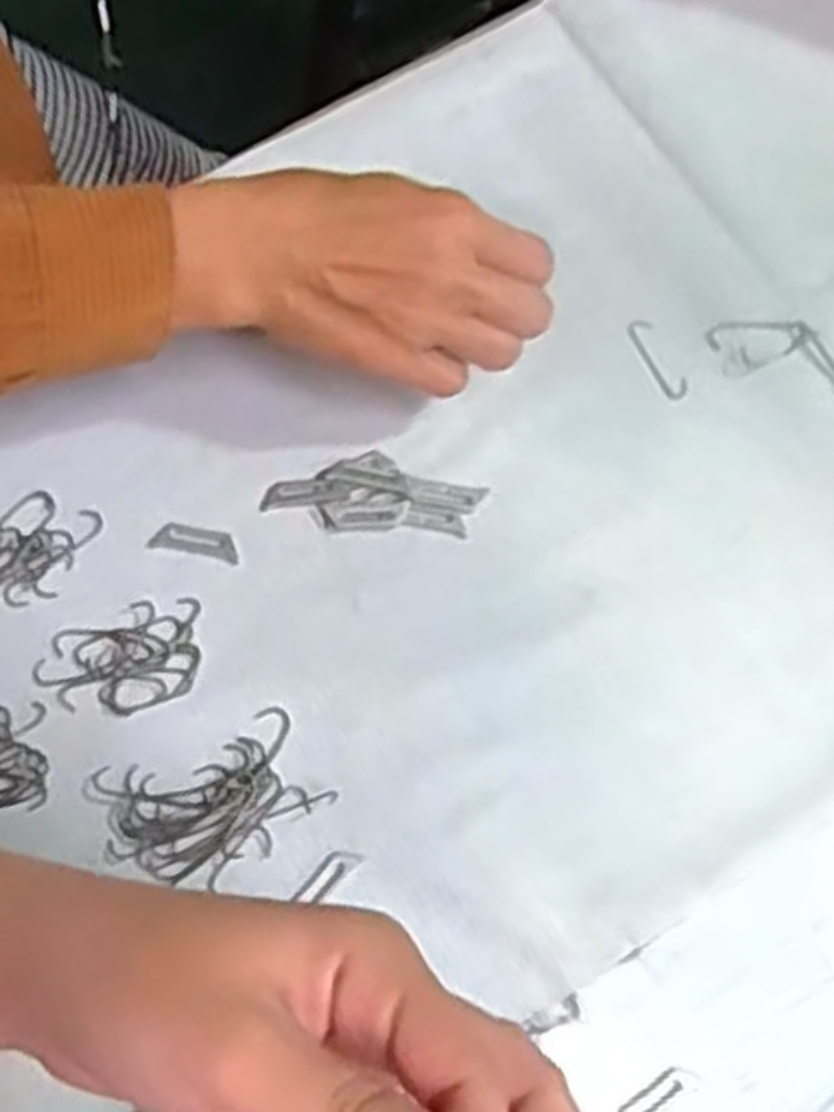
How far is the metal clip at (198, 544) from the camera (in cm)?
49.6
